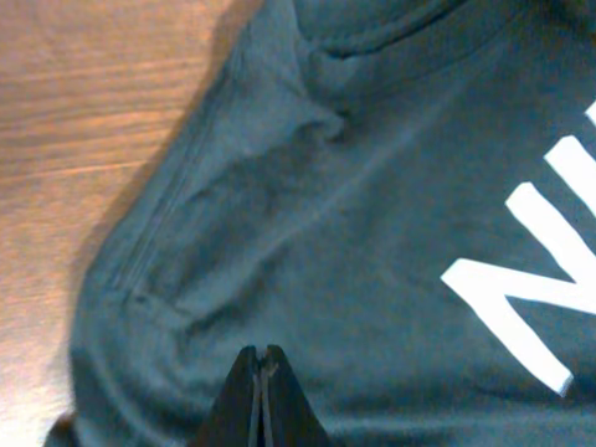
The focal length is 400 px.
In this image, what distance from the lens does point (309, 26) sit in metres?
0.18

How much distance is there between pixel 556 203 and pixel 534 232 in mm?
19

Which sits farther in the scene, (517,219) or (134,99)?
(517,219)

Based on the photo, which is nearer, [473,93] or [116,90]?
[116,90]

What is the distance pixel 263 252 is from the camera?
0.608 feet

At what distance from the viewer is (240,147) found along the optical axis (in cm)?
18.1

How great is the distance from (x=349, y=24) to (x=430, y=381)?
174mm

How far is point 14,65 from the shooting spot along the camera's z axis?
16.4 cm

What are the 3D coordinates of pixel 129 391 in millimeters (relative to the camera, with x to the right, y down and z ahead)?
(-78, 78, 181)

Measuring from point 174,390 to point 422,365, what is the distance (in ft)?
0.39

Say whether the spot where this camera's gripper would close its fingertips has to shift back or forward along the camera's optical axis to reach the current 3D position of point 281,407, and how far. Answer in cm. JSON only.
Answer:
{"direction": "back", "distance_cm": 3.0}

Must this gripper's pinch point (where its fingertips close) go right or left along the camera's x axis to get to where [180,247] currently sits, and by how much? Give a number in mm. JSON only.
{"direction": "left", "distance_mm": 45}

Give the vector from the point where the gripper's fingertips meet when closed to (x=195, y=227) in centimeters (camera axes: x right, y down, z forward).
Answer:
(-3.8, -3.2, 8.7)

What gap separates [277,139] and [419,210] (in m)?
0.07

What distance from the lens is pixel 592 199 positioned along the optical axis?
0.21 m

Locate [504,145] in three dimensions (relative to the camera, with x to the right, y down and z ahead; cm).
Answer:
(9.9, -3.7, 20.2)

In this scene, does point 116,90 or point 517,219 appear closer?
point 116,90

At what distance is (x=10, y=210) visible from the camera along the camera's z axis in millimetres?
168

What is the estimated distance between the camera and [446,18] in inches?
7.41

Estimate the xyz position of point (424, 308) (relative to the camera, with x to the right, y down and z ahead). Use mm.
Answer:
(60, 41, 199)

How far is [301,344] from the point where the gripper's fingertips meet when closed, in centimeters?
9.9

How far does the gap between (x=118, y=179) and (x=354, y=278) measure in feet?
0.38

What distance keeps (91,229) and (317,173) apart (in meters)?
0.10

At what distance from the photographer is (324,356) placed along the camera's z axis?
0.633 feet

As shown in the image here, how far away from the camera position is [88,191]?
0.566 feet
